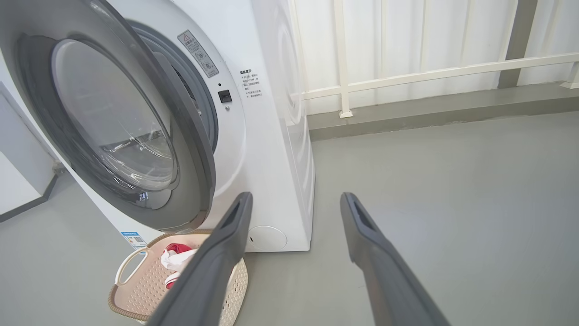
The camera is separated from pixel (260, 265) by 60.5 cm.
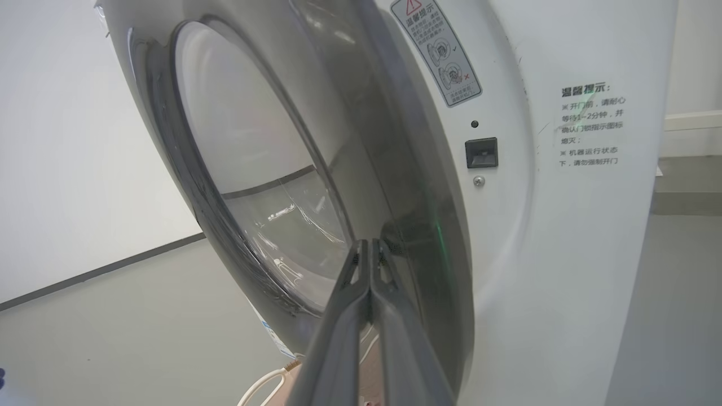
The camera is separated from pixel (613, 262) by 16.8 cm.
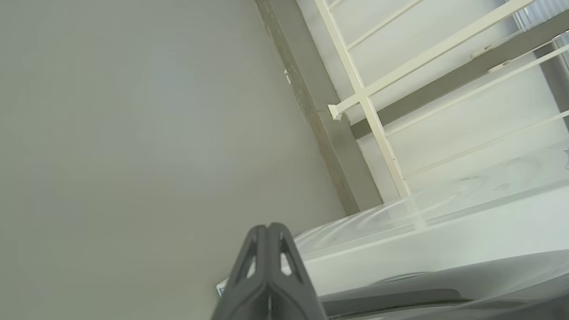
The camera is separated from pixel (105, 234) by 59.7 cm.
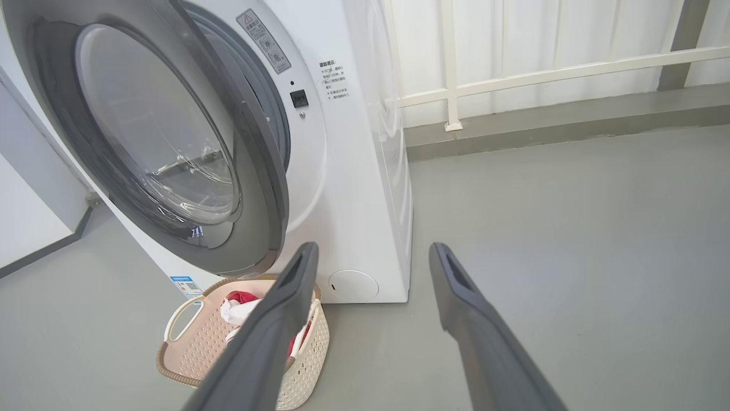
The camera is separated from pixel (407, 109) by 117.2 cm.
